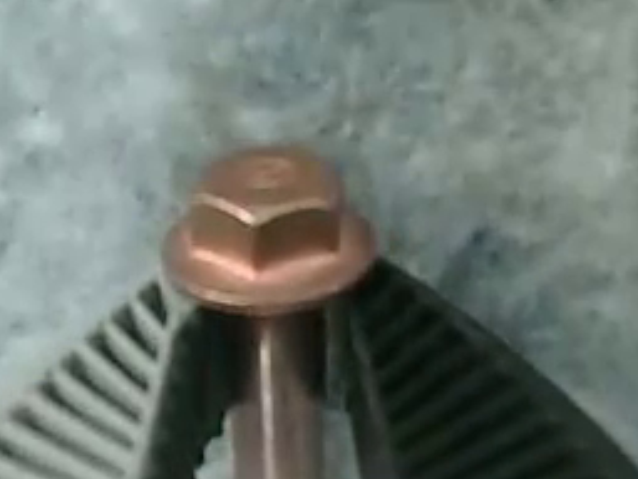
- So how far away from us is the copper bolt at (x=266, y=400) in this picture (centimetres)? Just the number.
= 11.6
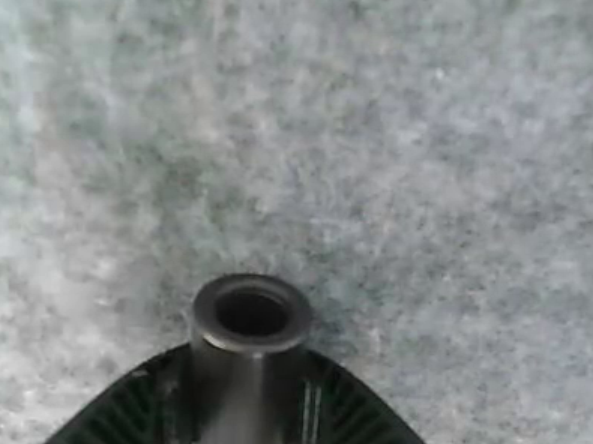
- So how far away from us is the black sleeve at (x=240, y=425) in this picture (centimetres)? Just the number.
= 10.7
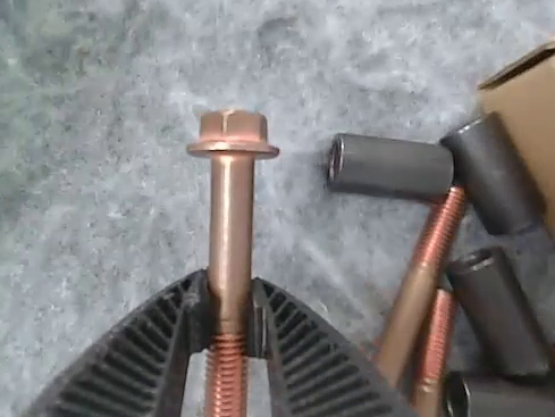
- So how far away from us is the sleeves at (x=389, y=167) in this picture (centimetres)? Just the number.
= 16.4
